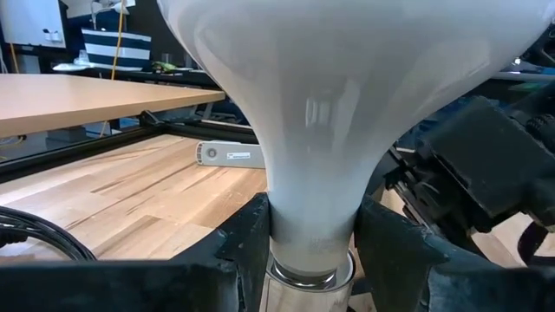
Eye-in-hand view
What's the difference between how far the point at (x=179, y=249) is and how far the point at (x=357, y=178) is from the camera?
about 13.6 cm
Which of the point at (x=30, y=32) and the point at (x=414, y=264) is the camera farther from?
the point at (x=30, y=32)
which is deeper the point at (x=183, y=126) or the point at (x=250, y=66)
the point at (x=183, y=126)
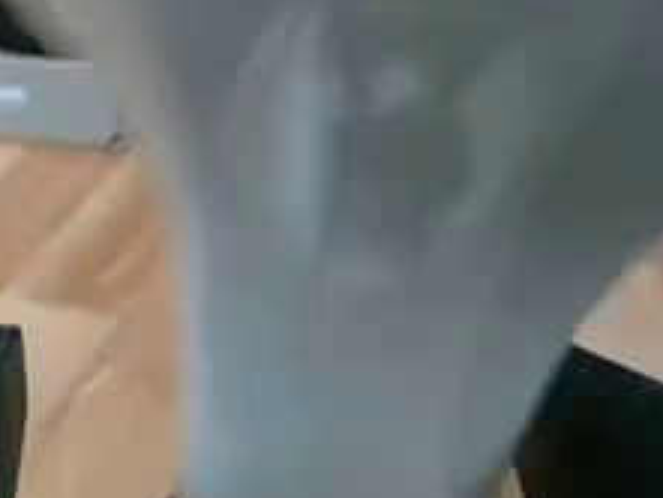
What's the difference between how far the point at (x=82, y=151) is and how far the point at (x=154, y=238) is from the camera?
about 5.9 cm
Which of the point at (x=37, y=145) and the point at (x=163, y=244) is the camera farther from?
the point at (x=37, y=145)
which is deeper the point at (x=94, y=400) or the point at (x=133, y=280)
the point at (x=133, y=280)
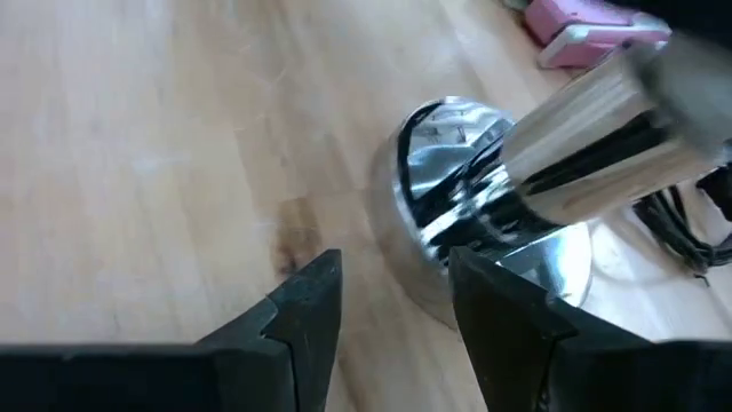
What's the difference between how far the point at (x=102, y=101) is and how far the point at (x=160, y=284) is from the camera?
about 2.0 cm
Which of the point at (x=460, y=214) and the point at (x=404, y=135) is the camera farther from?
the point at (x=404, y=135)
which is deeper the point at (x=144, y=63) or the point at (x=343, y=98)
the point at (x=343, y=98)
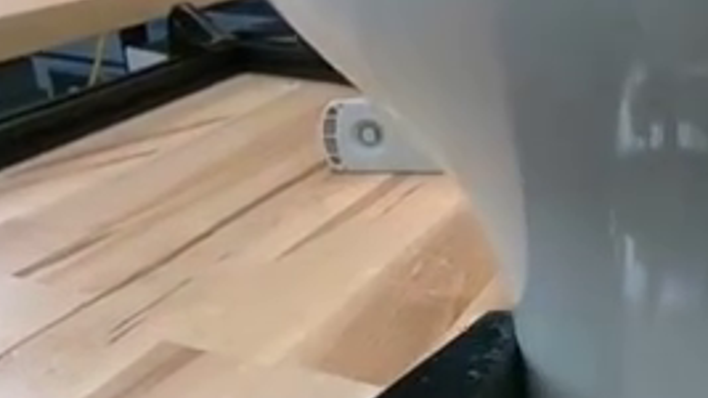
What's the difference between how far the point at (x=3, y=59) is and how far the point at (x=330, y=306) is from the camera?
about 20.8 cm
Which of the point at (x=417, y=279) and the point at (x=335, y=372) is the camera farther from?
the point at (x=417, y=279)
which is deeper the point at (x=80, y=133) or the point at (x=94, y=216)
the point at (x=80, y=133)
